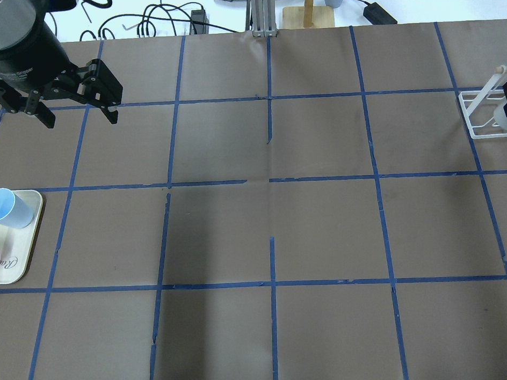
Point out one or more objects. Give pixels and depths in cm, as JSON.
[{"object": "wooden mug tree stand", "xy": [308, 15], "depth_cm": 114.1}, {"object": "black power adapter", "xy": [374, 13], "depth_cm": 116.4}, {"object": "aluminium frame post", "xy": [263, 5], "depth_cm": 97.2}, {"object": "white serving tray", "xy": [15, 247], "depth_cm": 84.6}]
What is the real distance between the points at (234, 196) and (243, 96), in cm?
28.8
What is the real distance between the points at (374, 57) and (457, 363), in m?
0.753
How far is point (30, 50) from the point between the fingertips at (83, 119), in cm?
16.4
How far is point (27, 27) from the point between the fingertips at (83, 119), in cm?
18.2
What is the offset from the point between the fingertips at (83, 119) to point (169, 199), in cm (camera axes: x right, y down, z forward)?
3.9, 12.8, 33.7
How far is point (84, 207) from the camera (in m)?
0.879
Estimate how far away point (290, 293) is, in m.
0.774
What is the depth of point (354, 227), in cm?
82.7
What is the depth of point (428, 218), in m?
0.825
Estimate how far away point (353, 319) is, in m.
0.748
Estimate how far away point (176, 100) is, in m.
0.993
